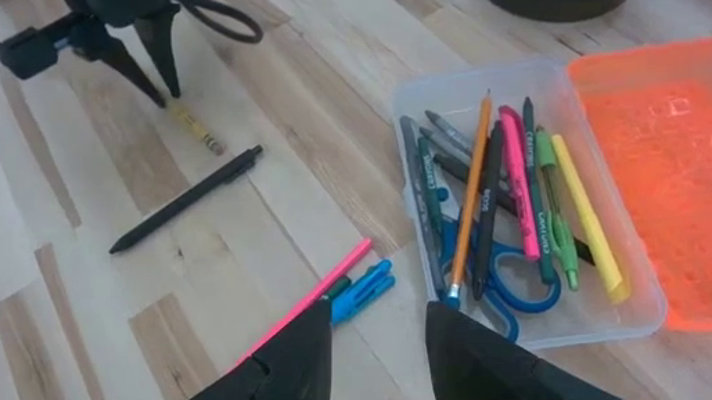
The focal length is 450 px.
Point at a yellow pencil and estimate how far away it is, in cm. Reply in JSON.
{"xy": [617, 285], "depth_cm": 27.4}
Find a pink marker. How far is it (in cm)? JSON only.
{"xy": [511, 122], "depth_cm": 34.6}
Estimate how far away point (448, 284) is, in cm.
30.0
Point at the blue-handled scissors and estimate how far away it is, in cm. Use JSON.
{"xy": [503, 299], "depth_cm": 29.2}
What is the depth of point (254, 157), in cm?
37.5
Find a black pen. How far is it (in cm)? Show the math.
Pixel: (238, 166)
Edges: (110, 253), (262, 149)
Size in pixels = √((262 − 110)² + (253 − 149)²) = 184 px
Physical size ≈ 14.6 cm
Distance from the camera = focal length × physical size ÷ size in pixels = 450 × 14.6 ÷ 184 = 35.7 cm
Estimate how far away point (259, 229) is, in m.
0.35
